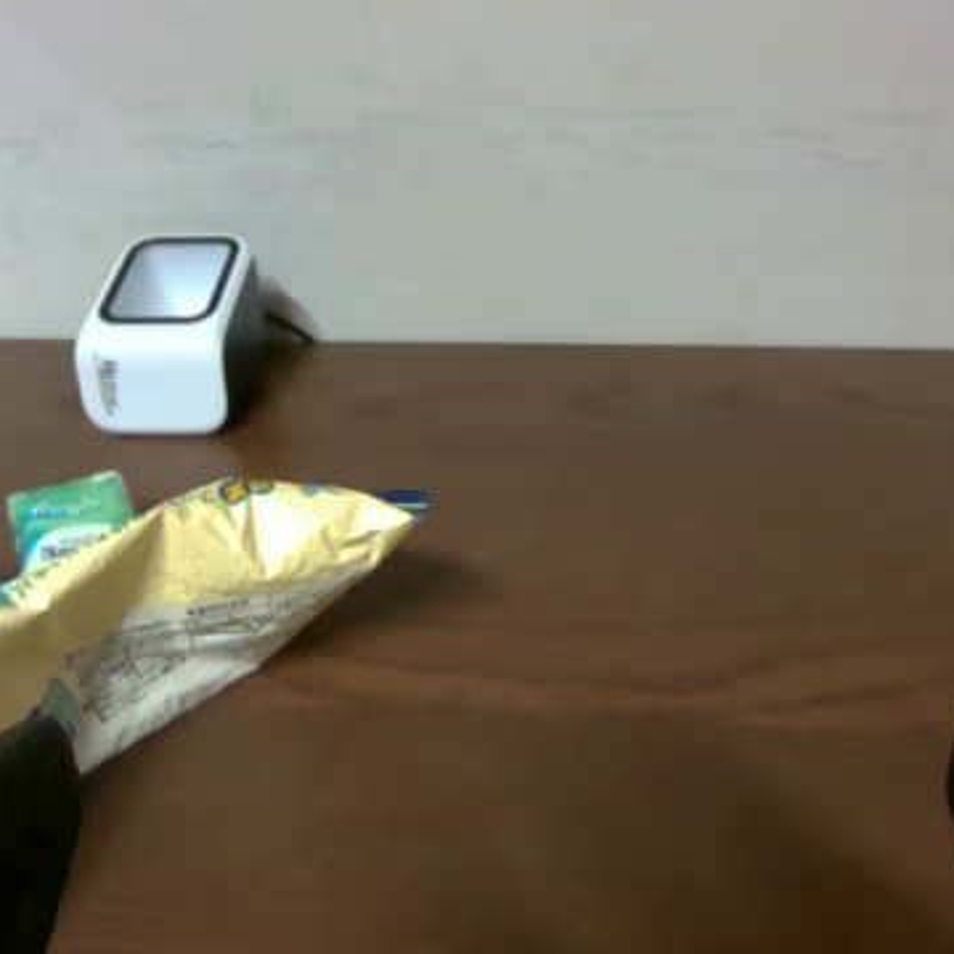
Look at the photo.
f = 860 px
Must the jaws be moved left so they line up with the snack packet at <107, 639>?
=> yep
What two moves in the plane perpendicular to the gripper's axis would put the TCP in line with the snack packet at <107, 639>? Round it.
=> 5 inches to the left; 4 inches down
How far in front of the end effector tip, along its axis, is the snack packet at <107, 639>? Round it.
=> 6 inches
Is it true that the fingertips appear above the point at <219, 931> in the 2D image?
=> yep
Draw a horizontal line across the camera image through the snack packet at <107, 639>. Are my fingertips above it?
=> nope
